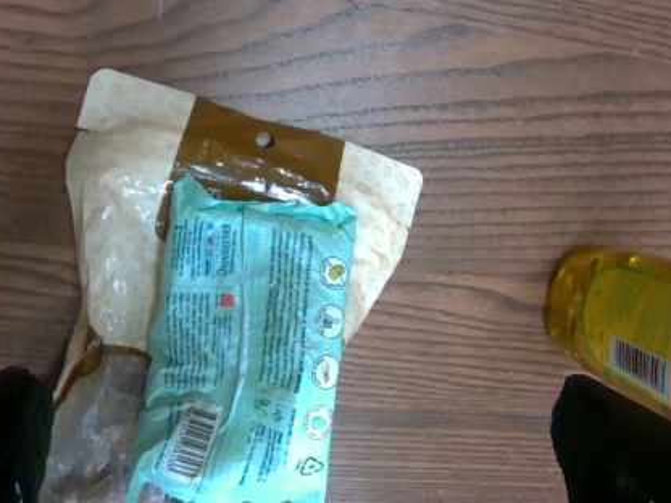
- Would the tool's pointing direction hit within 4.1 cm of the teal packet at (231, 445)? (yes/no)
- No.
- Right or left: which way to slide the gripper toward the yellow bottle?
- Right.
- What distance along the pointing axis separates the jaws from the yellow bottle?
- 10.9 cm.
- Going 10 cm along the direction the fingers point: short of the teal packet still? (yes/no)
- No.
